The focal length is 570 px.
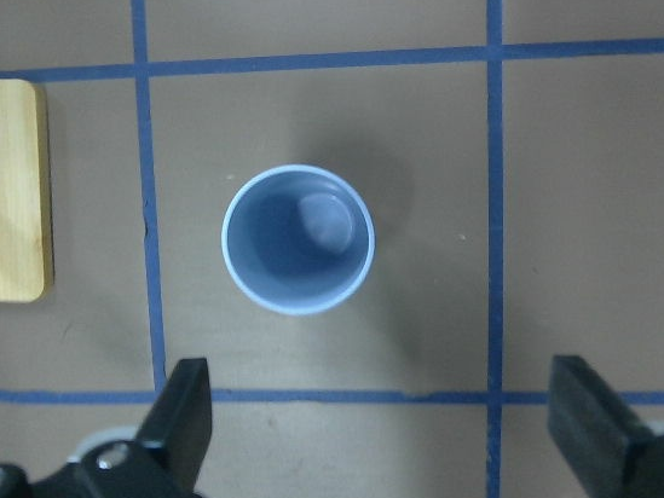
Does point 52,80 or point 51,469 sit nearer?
point 52,80

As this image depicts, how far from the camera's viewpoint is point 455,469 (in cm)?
40.7

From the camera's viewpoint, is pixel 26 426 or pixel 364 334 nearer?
pixel 364 334

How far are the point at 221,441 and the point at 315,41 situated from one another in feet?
0.963

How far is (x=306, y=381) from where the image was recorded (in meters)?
0.409

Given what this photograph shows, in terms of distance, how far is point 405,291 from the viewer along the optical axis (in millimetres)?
395

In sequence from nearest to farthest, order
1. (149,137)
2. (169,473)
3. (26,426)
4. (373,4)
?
(169,473), (373,4), (149,137), (26,426)

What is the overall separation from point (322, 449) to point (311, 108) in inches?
9.58

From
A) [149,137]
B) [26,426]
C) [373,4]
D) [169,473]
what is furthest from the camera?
[26,426]

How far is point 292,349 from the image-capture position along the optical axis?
40.7 centimetres

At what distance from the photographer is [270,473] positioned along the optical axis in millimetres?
421

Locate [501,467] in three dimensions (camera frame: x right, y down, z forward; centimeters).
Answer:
(12.0, 15.5, 40.4)

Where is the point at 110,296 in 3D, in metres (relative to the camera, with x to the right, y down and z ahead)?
(-0.161, 0.035, 0.415)

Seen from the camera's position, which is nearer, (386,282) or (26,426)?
(386,282)

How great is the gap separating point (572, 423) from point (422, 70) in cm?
29.2

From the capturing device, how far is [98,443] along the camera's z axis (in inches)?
16.94

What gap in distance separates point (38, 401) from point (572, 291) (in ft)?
1.303

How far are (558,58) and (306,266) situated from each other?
21.5 cm

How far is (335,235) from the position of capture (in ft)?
1.287

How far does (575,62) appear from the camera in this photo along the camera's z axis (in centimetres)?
36.5

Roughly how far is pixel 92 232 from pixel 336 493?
260mm

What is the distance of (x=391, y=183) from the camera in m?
0.386

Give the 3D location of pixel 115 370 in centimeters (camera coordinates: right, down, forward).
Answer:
(-16.0, 9.0, 42.2)
